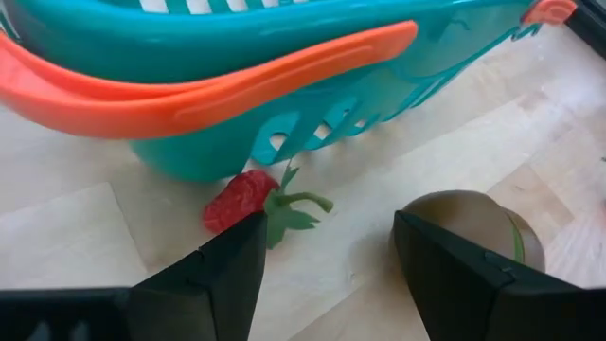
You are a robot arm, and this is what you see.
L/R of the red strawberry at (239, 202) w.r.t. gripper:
left
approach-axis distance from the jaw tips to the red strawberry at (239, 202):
1.2 cm
